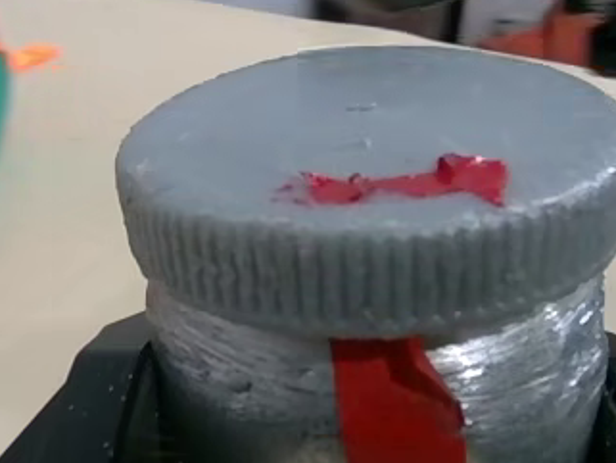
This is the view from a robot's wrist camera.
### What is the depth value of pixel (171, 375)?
7.0 centimetres.

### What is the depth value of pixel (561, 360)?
6.2 centimetres.

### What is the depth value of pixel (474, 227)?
5.5 centimetres.

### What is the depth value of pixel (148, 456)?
7.1 centimetres.

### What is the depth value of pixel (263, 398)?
6.3 centimetres.

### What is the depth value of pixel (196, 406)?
6.8 centimetres.

